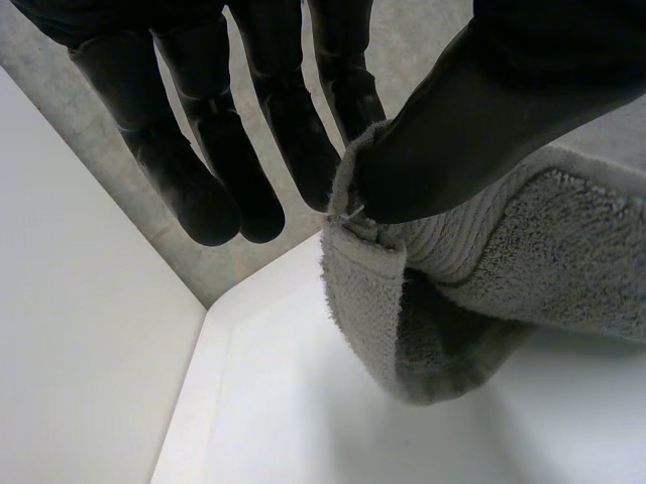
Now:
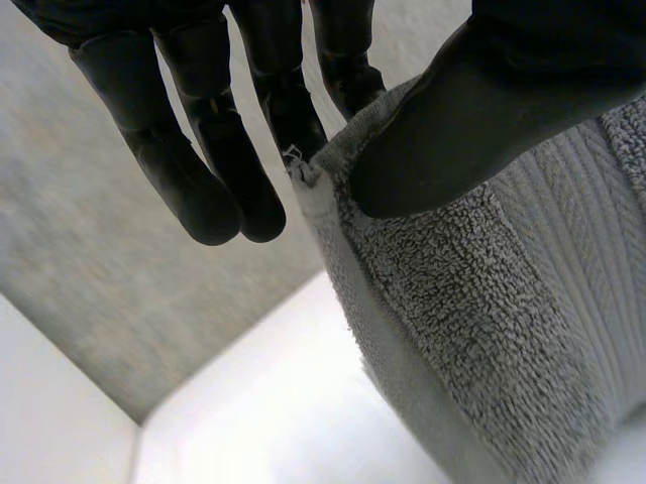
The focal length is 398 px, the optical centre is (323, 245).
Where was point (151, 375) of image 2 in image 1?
[219, 264]
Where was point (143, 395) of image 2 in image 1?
[212, 282]
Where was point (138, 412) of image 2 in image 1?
[207, 298]
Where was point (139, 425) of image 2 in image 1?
[207, 308]
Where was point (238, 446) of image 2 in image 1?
[287, 340]
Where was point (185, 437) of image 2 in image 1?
[242, 324]
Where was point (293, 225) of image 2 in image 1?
hidden
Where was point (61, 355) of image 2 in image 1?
[138, 233]
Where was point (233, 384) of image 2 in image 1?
[293, 282]
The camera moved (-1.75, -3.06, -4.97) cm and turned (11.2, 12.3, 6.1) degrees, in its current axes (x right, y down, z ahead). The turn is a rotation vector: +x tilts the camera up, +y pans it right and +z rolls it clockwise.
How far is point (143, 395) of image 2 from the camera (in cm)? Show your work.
Match in image 1: (212, 282)
Lens distortion: small
With the camera's turn undone = (212, 282) rotated by (-11.2, -12.3, -6.1) degrees = (115, 389)
Shift in x = 115 - 143 = -28 px
Pixels from centre = 115 - 323 = -208 px
Depth = (focal length · move right - pixels from centre · move ahead) / shift = (398 · (-1.75) - (-208) · (-4.97)) / (-28) = (-696.5 - 1033.76) / (-28) = -1730.26 / (-28) = 61.8 cm
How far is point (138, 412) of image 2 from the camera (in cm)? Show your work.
Match in image 1: (207, 298)
Lens distortion: small
With the camera's turn undone = (207, 298) rotated by (-11.2, -12.3, -6.1) degrees = (109, 409)
Shift in x = 109 - 138 = -29 px
Pixels from centre = 109 - 323 = -214 px
Depth = (focal length · move right - pixels from centre · move ahead) / shift = (398 · (-1.75) - (-214) · (-4.97)) / (-29) = (-696.5 - 1063.58) / (-29) = -1760.08 / (-29) = 60.7 cm
